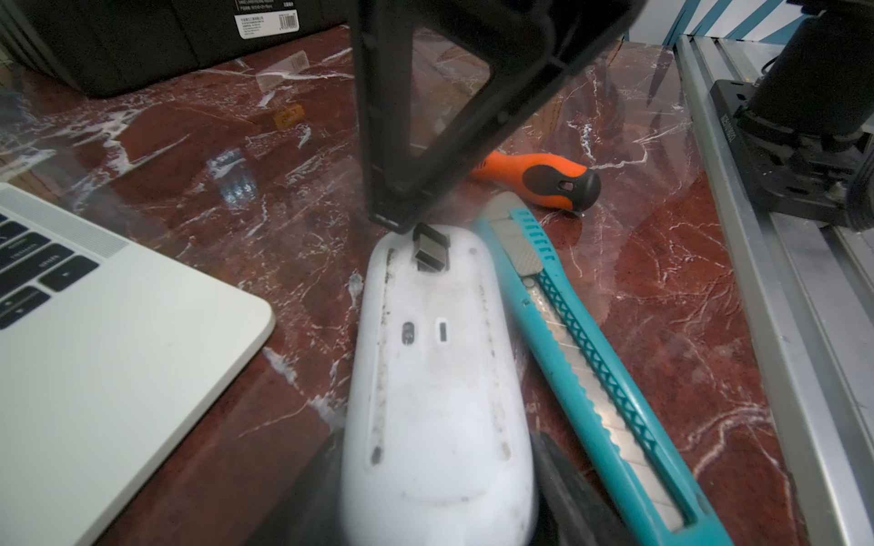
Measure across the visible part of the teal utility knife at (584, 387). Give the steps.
True size ≈ 2.7 cm
Opposite edges: (560, 402), (622, 365)
Size in the image = √((622 - 560)² + (402 - 365)²) = 72 px
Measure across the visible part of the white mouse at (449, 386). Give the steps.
True size ≈ 5.1 cm
Opposite edges: (351, 386), (519, 386)
Size in the image = 519 - 351 = 168 px
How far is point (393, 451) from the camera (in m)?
0.077
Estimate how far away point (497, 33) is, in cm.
7.1
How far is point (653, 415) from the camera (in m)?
0.101
